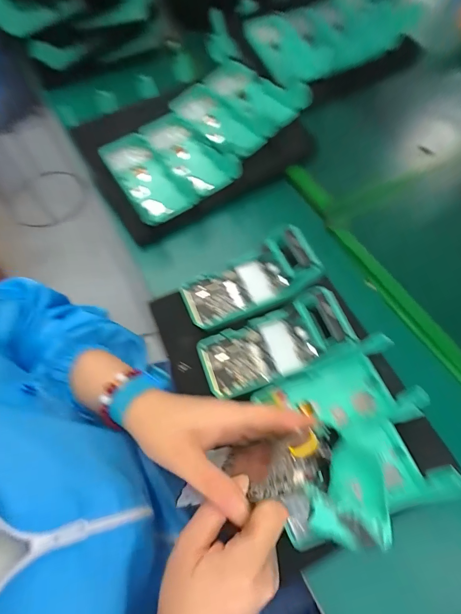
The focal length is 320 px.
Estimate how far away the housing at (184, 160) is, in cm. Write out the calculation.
Edges: (145, 125), (231, 184)
Real size ≈ 16.8 cm
Size in pixels = √((231 − 145)² + (184 − 125)²) = 104 px
Depth = focal length × real size / size in pixels = 320 × 16.8 / 104 = 51.7 cm
